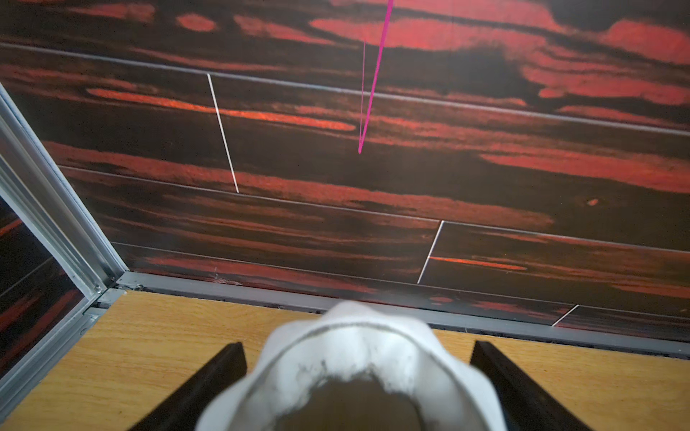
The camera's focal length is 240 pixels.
Work out how far the point at column 426, row 63 is from the back wall at column 336, row 223. Answer in millimetres. 169mm
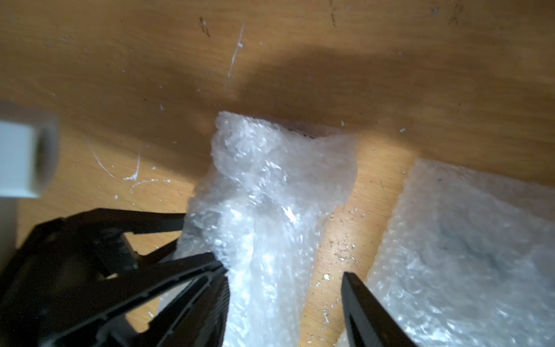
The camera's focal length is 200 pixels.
Work out how far the point at column 191, row 17 is from the floor at column 136, row 178. Answer in millimetres. 189mm
